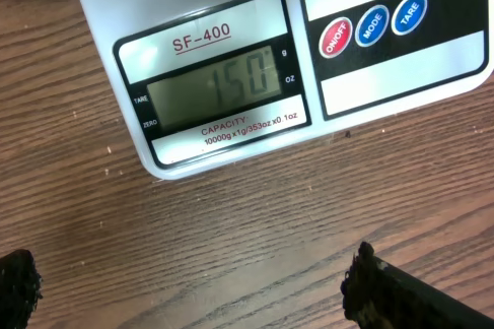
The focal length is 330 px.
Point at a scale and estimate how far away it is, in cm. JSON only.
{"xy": [260, 59], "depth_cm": 13.0}
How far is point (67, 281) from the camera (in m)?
0.172
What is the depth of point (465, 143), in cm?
15.4
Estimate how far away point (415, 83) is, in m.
0.134
